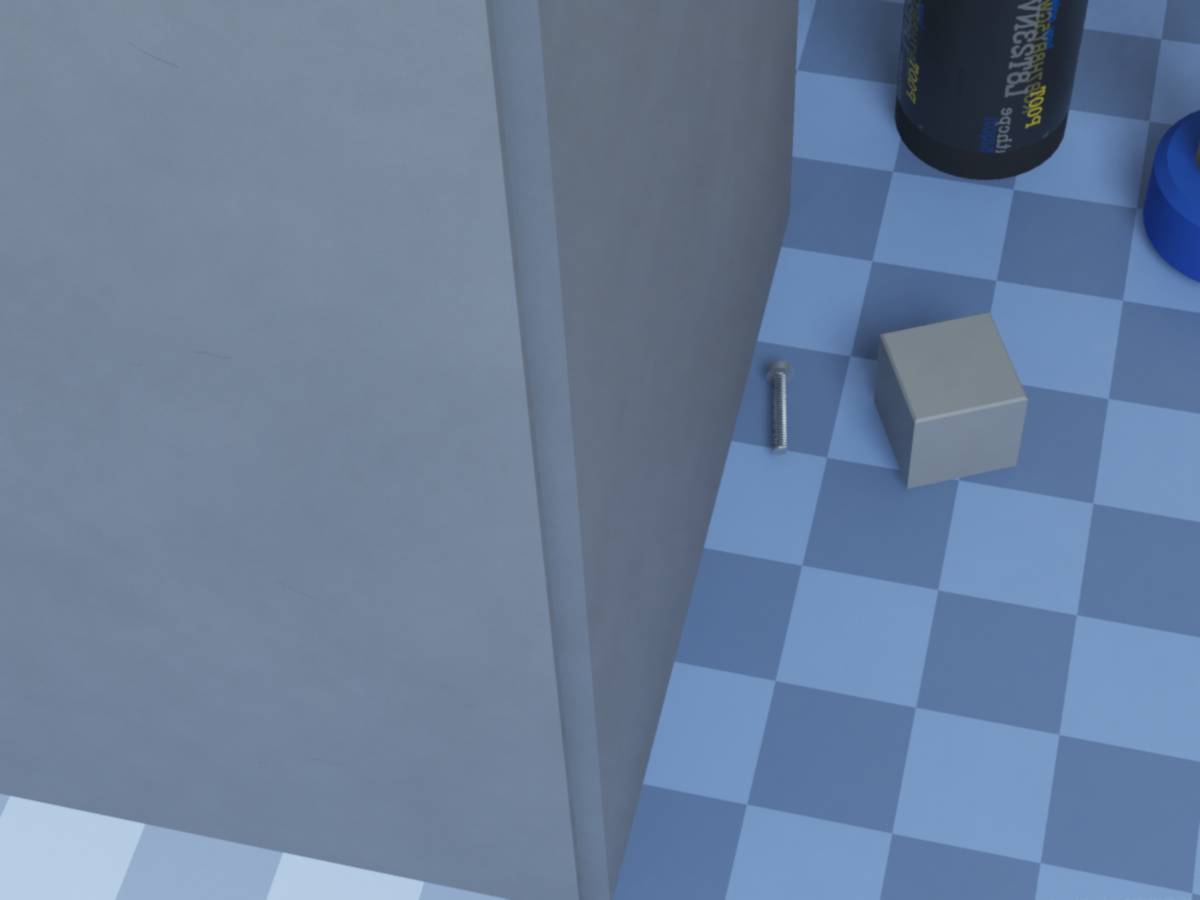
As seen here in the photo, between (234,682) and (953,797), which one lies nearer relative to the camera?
(234,682)

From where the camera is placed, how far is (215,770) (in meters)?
0.693

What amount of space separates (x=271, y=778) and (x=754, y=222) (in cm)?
24.4

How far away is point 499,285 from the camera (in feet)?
1.560

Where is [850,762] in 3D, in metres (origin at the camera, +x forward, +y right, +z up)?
(0.741, 0.080, -0.099)

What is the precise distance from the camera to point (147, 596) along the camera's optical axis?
2.025ft

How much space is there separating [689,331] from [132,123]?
0.791 feet

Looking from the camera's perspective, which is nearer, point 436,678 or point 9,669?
point 436,678

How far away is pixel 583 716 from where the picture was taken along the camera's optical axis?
24.42 inches

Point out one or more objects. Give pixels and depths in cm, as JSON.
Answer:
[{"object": "bolt", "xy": [779, 381], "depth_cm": 82.3}]

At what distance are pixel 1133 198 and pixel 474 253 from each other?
1.541ft

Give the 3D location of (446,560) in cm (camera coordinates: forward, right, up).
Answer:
(56.6, -3.7, -2.7)

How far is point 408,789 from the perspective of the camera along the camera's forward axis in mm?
673

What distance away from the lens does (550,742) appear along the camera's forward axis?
62.9 cm

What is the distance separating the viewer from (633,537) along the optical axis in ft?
2.073

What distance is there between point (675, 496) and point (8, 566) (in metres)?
0.197

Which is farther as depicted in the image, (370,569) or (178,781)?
(178,781)

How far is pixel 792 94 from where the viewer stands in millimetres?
822
